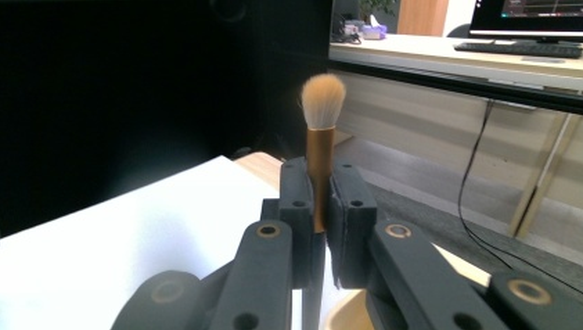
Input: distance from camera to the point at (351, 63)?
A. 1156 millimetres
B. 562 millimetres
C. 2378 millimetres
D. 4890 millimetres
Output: A
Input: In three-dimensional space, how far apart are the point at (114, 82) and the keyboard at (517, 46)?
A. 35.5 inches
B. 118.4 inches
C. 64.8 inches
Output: C
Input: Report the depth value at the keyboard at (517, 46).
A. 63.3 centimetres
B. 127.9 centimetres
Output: B
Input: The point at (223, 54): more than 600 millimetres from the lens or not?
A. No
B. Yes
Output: B
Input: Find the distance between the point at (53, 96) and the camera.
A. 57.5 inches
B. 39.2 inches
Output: B
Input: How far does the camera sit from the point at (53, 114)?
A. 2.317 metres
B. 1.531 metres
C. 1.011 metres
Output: C
